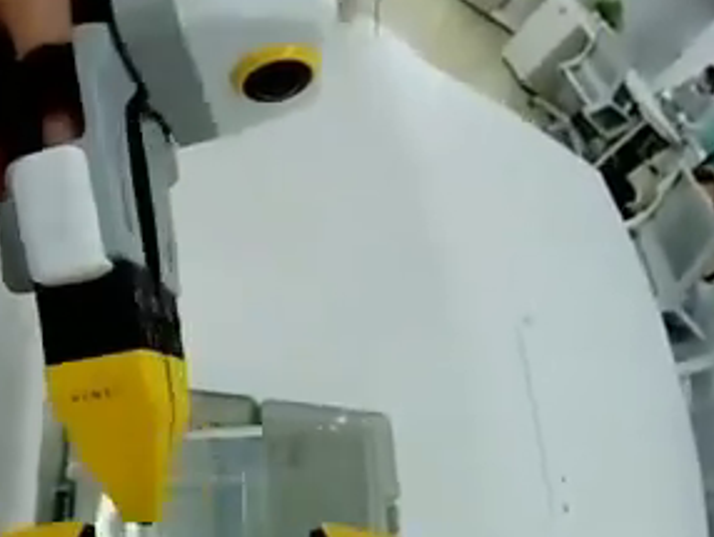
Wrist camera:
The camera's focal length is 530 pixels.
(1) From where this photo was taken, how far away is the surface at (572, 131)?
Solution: 3.657 m
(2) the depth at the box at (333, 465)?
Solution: 0.350 m
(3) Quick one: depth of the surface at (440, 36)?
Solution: 3.396 m
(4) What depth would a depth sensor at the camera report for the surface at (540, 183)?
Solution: 0.910 m
